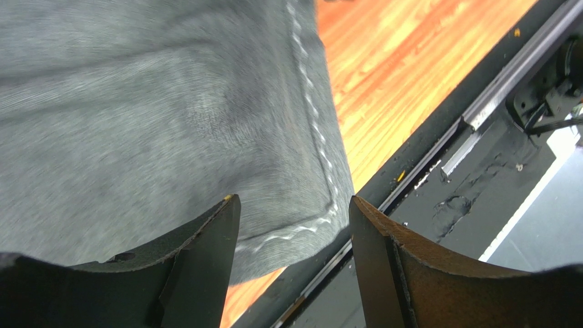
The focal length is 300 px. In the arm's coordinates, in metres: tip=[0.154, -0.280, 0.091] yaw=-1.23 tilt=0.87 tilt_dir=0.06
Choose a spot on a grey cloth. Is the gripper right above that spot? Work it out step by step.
Grey cloth: pixel (169, 113)
Going straight down, the gripper lands at: (260, 185)
Error right in the picture ≈ -0.065 m
Error up in the picture ≈ 0.053 m
Picture right, in the arm's axes = (cos(yaw), sin(yaw)) = (cos(-1.23), sin(-1.23)) = (0.334, -0.942)
Picture up, in the arm's axes = (-sin(yaw), cos(yaw)) = (0.942, 0.334)
Move = error right × picture right + error up × picture up = -0.065 × (0.334, -0.942) + 0.053 × (0.942, 0.334) = (0.028, 0.079) m
New position = tip + move = (0.154, -0.280) + (0.028, 0.079) = (0.182, -0.201) m
Length of the move = √(0.028² + 0.079²) = 0.084 m
Lined up (within 0.02 m)? 0.084 ≥ 0.02, so no
